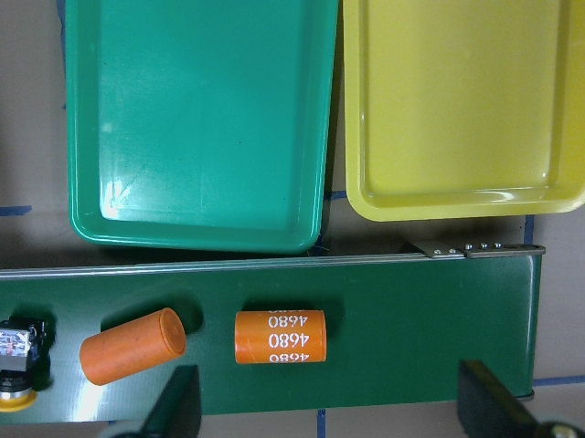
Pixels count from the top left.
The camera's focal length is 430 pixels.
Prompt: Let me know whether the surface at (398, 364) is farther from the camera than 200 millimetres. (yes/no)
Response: yes

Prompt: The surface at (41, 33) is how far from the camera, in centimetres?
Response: 41.2 centimetres

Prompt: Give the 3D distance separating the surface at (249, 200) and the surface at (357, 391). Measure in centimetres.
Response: 22.2 centimetres

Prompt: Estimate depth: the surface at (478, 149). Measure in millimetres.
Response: 450 millimetres

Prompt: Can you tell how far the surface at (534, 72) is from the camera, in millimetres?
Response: 437 millimetres

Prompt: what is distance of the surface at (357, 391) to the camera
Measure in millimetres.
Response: 419 millimetres

